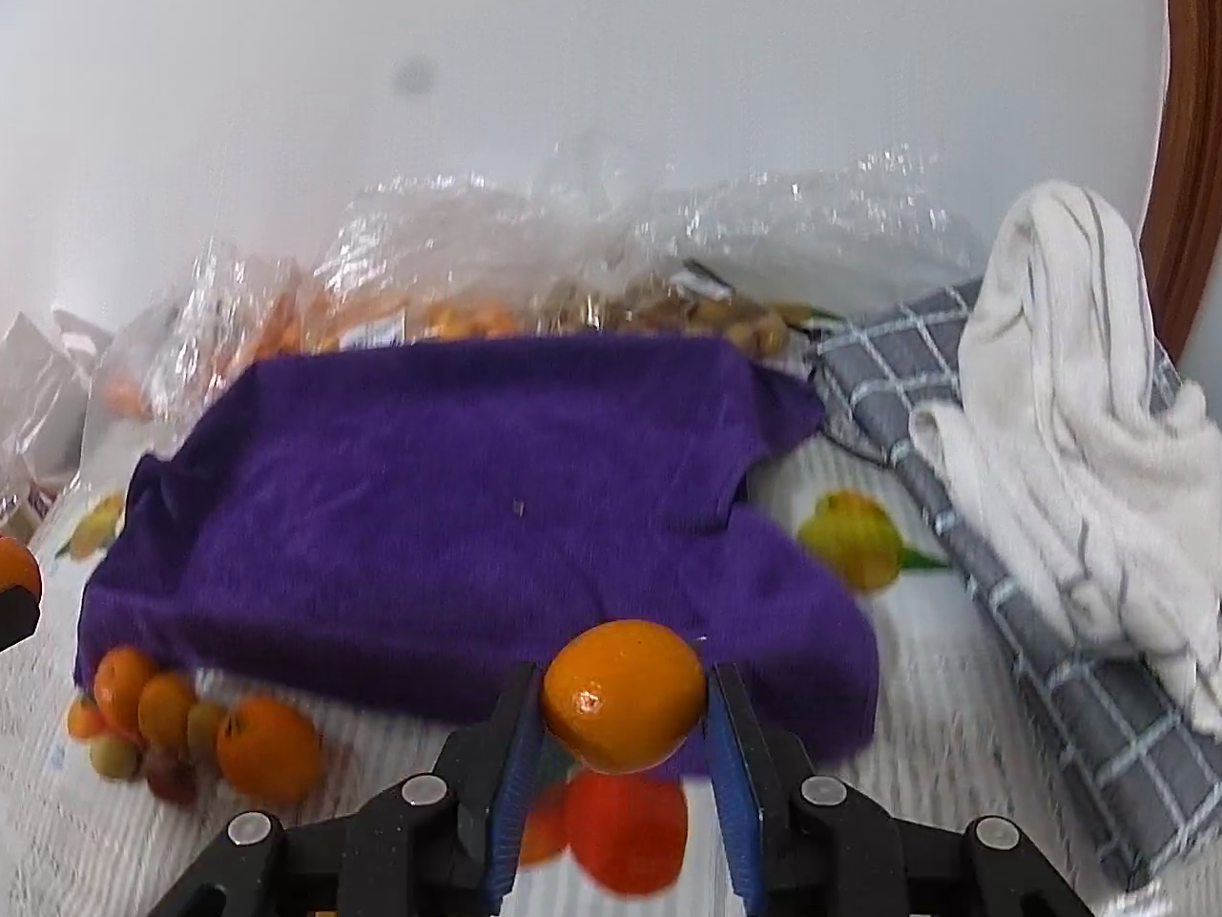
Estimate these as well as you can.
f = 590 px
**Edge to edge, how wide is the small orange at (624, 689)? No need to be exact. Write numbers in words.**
three centimetres

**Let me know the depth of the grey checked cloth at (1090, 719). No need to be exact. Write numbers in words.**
sixteen centimetres

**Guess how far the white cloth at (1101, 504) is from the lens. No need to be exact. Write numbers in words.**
eighteen centimetres

